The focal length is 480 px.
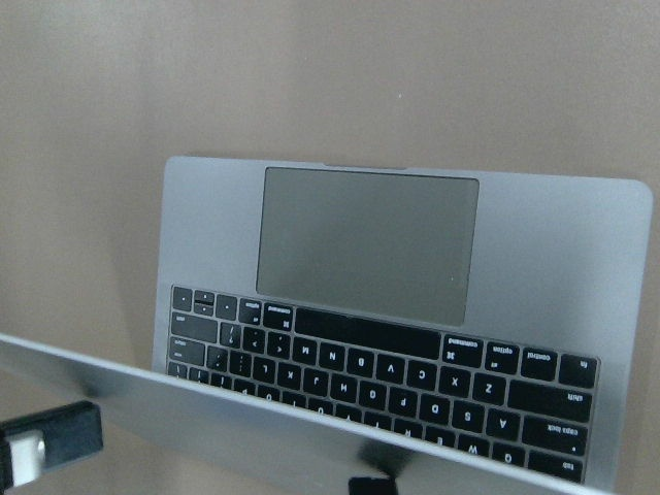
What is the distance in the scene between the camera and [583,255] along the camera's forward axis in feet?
0.828

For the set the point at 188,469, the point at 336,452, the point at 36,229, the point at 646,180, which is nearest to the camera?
the point at 336,452

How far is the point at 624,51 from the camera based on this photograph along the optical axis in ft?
0.802

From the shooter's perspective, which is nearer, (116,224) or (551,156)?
(551,156)

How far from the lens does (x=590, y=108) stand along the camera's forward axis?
0.825 ft

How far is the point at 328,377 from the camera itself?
30.7cm

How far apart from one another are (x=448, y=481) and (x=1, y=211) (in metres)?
0.446

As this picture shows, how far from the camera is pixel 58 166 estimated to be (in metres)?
0.396

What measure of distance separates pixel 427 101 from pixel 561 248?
0.112 m

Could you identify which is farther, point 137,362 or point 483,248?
point 137,362

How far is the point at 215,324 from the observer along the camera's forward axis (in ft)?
1.108

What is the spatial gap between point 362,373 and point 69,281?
26.3 cm

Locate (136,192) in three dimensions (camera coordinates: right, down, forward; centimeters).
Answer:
(-15.0, -4.1, 36.7)

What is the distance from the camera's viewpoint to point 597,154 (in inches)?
9.89

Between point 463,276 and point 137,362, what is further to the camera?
point 137,362

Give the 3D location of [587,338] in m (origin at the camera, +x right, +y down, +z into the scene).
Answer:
(0.136, 0.049, 0.253)

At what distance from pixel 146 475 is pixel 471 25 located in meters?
0.396

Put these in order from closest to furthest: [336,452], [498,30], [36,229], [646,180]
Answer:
[336,452]
[646,180]
[498,30]
[36,229]

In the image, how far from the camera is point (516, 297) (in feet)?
0.869

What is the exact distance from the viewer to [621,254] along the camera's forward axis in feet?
0.807

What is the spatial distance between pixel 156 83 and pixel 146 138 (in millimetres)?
42

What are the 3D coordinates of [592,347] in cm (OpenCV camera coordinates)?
(13.8, 5.4, 25.2)

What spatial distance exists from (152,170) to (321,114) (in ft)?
0.466
